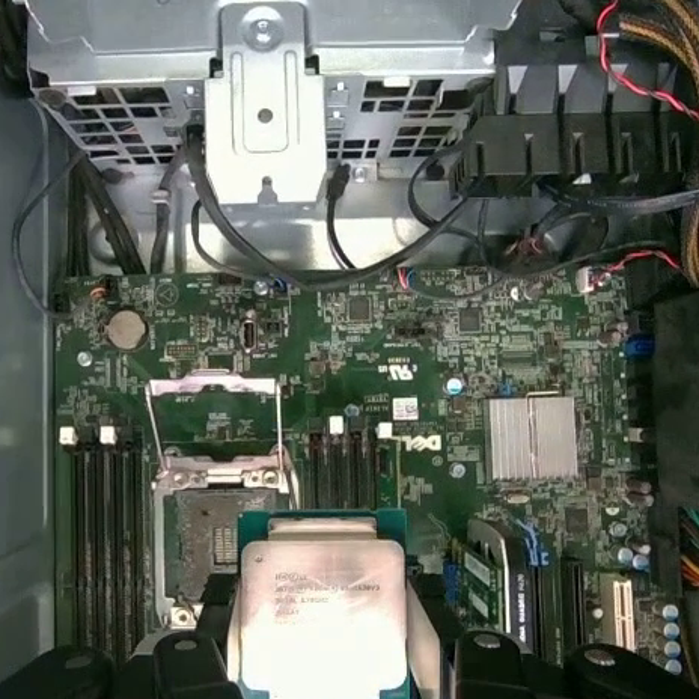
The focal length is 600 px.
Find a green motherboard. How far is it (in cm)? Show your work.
Position in the image: (448, 410)
Opposite edges: (56, 464), (630, 464)
Size in pixels = 630 - 56 = 574 px
Physical size: about 30.0 cm
Depth = focal length * physical size / size in pixels = 600 * 30.0 / 574 = 31.4 cm
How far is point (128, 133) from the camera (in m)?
0.29
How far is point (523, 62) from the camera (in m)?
0.24
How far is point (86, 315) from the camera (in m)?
0.32
